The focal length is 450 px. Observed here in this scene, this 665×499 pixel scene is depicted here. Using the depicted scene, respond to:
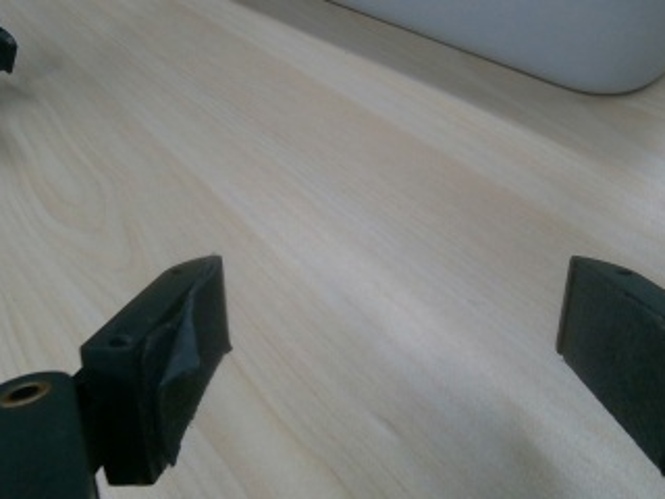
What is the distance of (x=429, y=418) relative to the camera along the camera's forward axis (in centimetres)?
13.2

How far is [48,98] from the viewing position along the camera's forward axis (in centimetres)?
27.4

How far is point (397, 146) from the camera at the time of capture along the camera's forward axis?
0.648 feet

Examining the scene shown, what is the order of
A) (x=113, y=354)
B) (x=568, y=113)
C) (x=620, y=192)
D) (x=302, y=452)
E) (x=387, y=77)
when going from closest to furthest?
(x=113, y=354) → (x=302, y=452) → (x=620, y=192) → (x=568, y=113) → (x=387, y=77)

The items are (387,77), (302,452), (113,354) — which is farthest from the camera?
(387,77)

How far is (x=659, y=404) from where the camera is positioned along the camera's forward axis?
6.8 centimetres

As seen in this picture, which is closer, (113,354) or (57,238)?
(113,354)

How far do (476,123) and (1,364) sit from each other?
0.698ft

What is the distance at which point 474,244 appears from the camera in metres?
0.163

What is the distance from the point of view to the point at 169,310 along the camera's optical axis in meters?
0.075

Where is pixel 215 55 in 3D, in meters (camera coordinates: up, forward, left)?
(0.115, 0.269, 0.069)

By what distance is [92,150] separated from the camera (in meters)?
0.238

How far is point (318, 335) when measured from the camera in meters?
0.154

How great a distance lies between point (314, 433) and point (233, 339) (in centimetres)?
4.4

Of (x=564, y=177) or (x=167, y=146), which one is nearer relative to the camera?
(x=564, y=177)

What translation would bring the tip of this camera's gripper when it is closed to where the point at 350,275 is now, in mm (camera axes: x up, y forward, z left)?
(-3, 53, 7)

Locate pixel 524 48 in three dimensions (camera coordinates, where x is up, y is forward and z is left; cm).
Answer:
(8.8, 19.3, -8.4)

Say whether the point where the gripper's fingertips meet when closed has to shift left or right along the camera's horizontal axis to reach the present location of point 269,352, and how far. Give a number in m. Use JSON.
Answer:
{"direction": "left", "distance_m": 0.035}

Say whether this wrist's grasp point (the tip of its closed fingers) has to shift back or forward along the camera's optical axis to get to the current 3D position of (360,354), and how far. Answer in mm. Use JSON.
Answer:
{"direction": "forward", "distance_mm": 36}

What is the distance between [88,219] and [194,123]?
0.228ft

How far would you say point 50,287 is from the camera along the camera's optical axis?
190 millimetres

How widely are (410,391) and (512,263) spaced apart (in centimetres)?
5.8

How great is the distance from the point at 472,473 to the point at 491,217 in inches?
3.52

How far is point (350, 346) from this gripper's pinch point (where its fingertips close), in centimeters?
4.6

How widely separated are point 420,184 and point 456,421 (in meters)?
0.093

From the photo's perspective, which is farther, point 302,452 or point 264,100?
point 264,100

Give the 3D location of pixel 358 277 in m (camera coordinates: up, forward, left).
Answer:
(-0.010, 0.164, -0.010)
